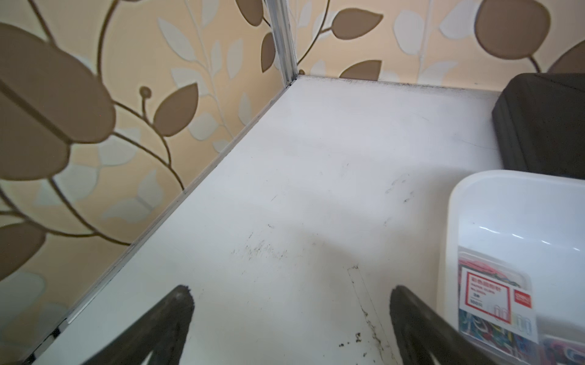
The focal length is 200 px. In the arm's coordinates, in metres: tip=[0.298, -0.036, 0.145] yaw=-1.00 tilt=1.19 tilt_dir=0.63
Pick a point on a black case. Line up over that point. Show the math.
Black case: at (531, 123)
Going straight down, the gripper lands at: (312, 336)
Gap right in the picture ~ 0.266 m
Gap up in the picture ~ 0.175 m
Picture right, in the arm's axes = (cos(yaw), sin(yaw)) = (cos(-1.00), sin(-1.00)) = (0.540, -0.841)
Picture up, in the arm's axes = (-sin(yaw), cos(yaw)) = (0.841, 0.540)
Move = gap right * picture right + gap up * picture up = 0.266 * (0.540, -0.841) + 0.175 * (0.841, 0.540) = (0.291, -0.129) m
Target = tip + move = (0.298, -0.036) + (0.291, -0.129) = (0.589, -0.165) m
Length of the move = sqrt(0.291**2 + (-0.129)**2) = 0.318 m
Lined up to begin with (within 0.02 m)? 0.318 >= 0.02, so no
